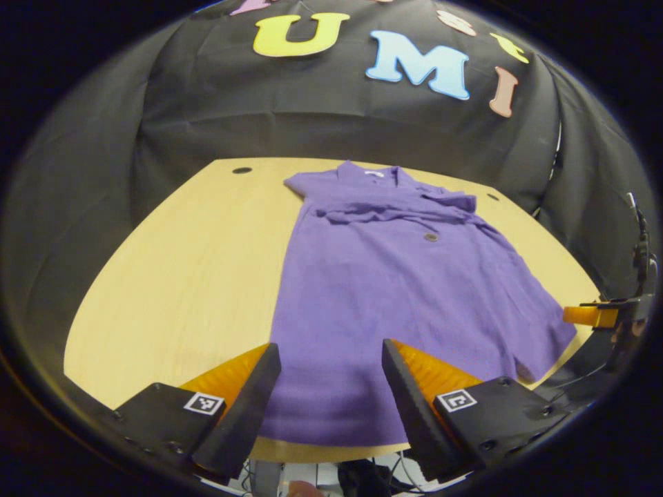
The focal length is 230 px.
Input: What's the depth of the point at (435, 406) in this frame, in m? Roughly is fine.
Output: 0.07 metres
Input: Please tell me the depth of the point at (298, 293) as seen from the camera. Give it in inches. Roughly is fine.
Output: 10 inches
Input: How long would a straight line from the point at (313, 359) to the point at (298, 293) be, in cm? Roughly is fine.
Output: 9 centimetres
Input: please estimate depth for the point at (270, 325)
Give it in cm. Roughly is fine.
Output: 21 centimetres
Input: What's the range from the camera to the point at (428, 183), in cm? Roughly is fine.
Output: 63 centimetres
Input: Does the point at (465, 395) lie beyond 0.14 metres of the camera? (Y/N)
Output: N
